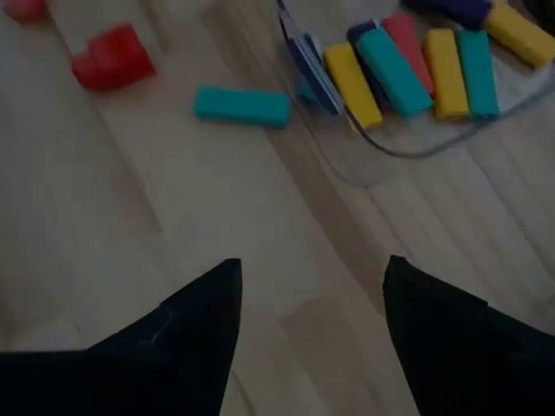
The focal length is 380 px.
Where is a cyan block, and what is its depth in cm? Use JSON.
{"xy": [474, 45], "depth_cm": 31.4}
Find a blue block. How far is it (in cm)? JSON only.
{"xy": [250, 108], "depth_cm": 30.2}
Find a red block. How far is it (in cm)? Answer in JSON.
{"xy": [397, 24], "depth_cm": 31.4}
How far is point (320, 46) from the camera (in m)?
0.33
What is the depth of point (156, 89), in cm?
31.8
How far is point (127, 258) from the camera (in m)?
0.29
